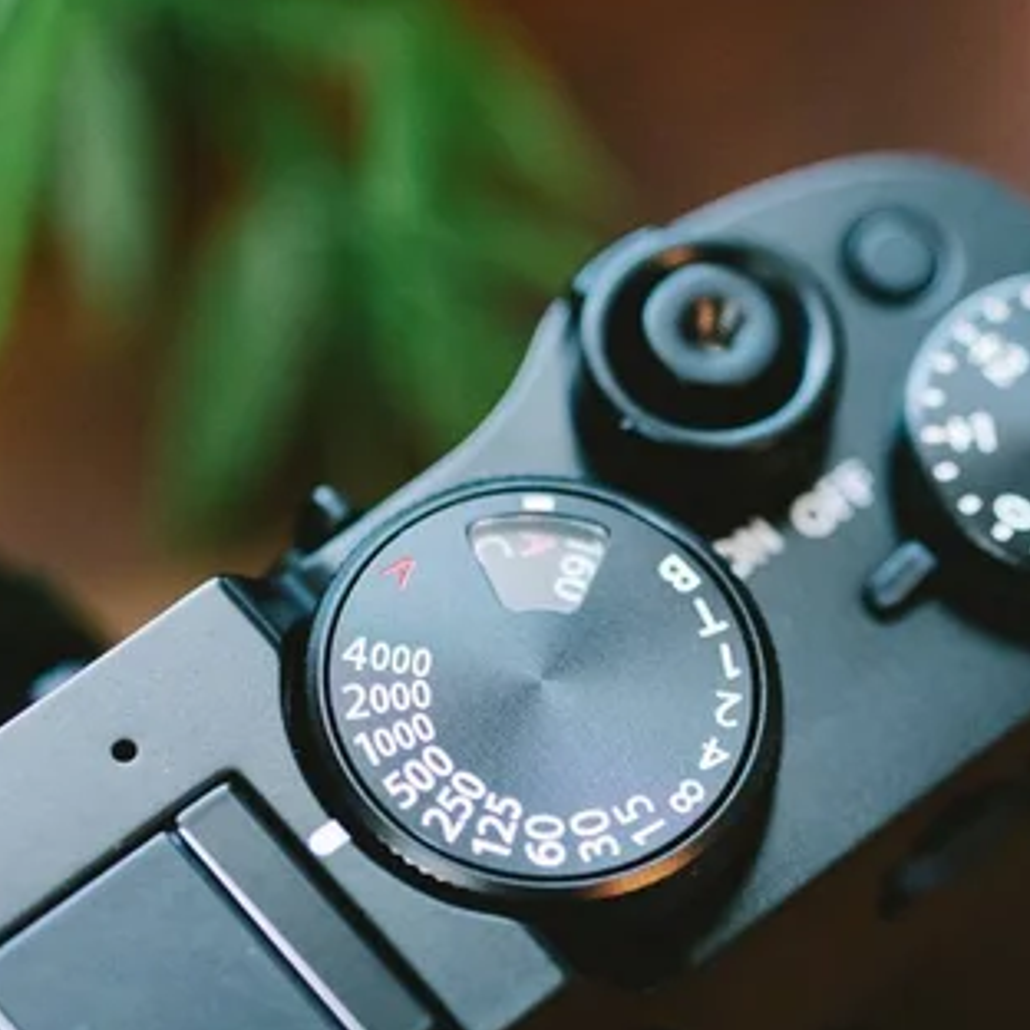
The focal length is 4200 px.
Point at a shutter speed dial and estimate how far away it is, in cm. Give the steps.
Location: (543, 698)
Endpoints: (315, 625), (767, 767)
Size in the image = √((767 - 315)² + (767 - 625)²) = 474 px
Real size ≈ 2.2 cm
Distance from the camera = focal length · real size / size in the image = 4200 · 2.2 / 474 = 19.5 cm
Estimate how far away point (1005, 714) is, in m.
0.203
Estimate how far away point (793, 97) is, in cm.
28.4
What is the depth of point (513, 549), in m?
0.202
